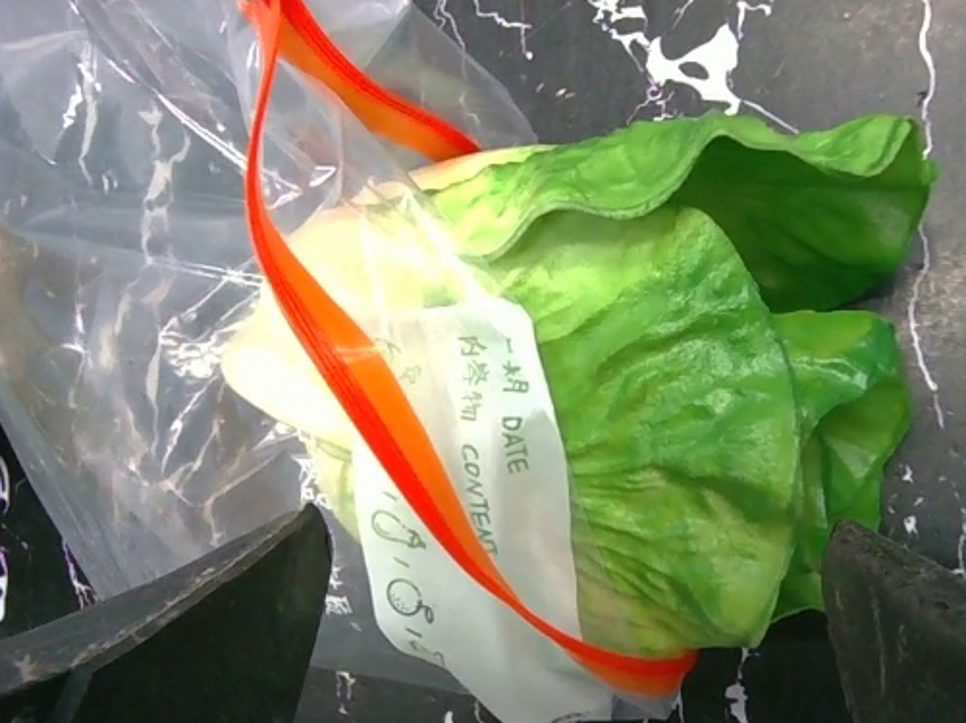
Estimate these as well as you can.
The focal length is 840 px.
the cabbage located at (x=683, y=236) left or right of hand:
Right.
